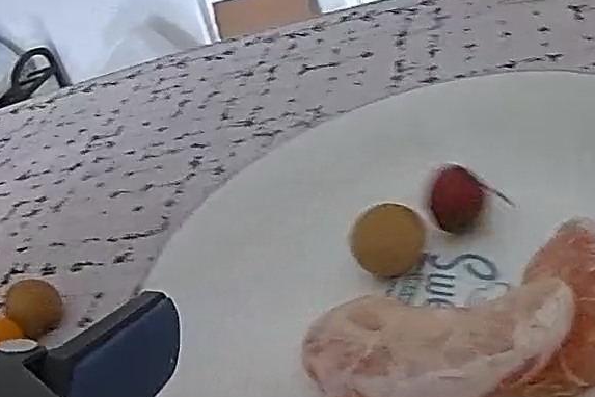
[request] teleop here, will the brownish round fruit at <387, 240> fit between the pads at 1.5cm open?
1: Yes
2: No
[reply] 2
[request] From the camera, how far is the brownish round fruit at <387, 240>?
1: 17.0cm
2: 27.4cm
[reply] 2
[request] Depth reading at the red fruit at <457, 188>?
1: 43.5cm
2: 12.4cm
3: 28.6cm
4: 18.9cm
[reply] 3
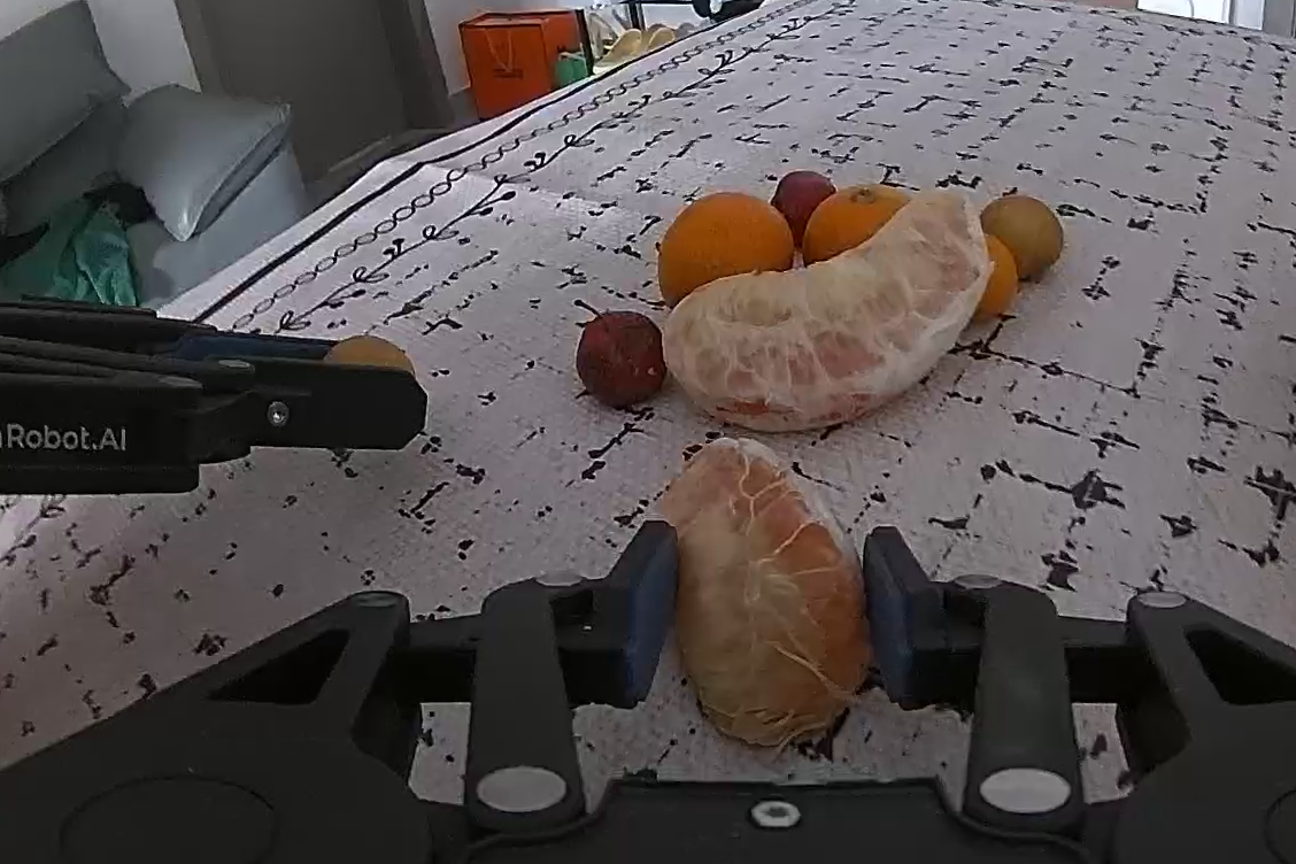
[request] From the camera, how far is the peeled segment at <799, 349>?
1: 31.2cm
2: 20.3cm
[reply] 2
